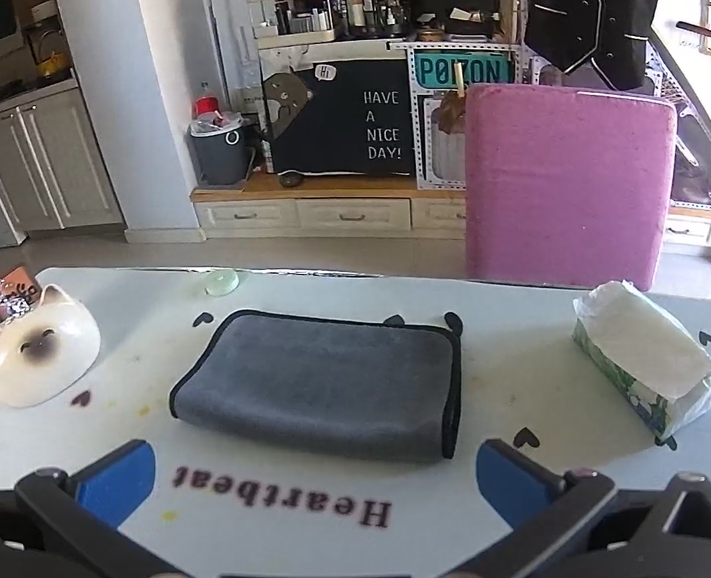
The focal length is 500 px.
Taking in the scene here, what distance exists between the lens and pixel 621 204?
5.131 feet

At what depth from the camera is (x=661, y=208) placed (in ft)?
5.08

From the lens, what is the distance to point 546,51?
4.883ft

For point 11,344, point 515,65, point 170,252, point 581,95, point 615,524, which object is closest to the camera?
point 615,524

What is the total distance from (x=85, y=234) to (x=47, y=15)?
1.29 meters

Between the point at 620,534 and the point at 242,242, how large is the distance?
89.29 inches

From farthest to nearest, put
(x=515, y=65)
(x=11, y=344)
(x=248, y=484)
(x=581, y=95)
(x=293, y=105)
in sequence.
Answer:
(x=293, y=105), (x=515, y=65), (x=581, y=95), (x=11, y=344), (x=248, y=484)

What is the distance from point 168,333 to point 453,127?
56.50 inches

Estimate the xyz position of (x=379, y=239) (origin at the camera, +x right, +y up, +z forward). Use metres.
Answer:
(0.104, 0.213, 2.139)

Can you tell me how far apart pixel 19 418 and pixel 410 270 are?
1.59 m

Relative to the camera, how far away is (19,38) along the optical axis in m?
2.18

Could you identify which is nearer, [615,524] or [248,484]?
[615,524]

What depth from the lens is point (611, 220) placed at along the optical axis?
1599mm

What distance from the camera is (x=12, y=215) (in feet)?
8.10

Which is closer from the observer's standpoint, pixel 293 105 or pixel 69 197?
pixel 293 105

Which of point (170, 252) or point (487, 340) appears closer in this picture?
point (487, 340)

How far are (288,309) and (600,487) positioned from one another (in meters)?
0.60

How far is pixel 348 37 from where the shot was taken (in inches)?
69.68

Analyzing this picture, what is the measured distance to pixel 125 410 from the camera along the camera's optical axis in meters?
0.53

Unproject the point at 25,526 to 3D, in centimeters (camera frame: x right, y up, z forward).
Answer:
(-6.0, -4.3, 6.9)

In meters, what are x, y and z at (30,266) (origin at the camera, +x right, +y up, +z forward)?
(-1.836, 0.153, 2.385)

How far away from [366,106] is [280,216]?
2.040 feet

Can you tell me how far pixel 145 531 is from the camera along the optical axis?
1.332 feet
